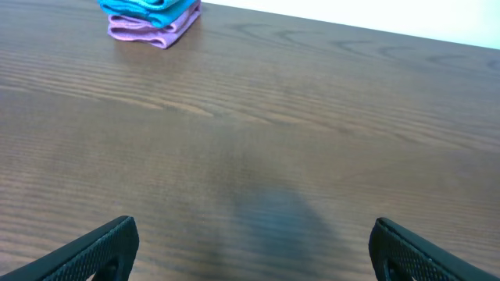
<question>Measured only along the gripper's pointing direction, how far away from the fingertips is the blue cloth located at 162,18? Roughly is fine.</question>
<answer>Approx. 35 cm.</answer>
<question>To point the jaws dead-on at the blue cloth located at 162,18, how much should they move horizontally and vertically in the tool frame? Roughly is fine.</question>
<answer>13 cm to the left / 7 cm up.</answer>
